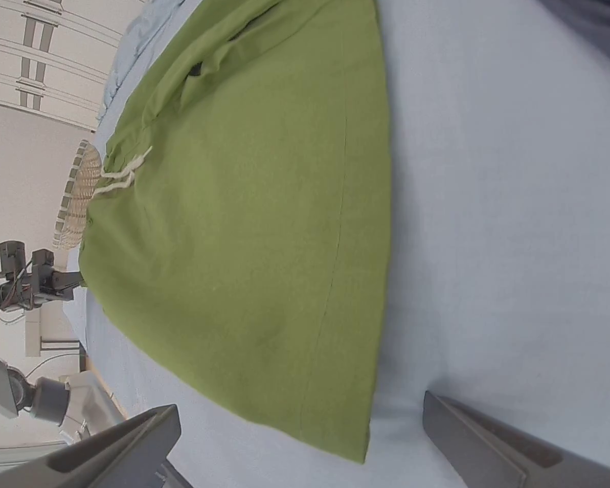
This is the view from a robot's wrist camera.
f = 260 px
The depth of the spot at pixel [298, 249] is 11.7 cm.
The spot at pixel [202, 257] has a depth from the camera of 16.2 cm.
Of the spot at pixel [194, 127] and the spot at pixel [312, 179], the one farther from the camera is the spot at pixel [194, 127].
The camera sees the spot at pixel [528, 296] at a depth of 6.5 cm.
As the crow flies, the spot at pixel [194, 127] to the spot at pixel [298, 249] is 16.3 cm.
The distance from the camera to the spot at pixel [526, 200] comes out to 7.1 cm.
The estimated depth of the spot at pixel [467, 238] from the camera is 8.1 cm.
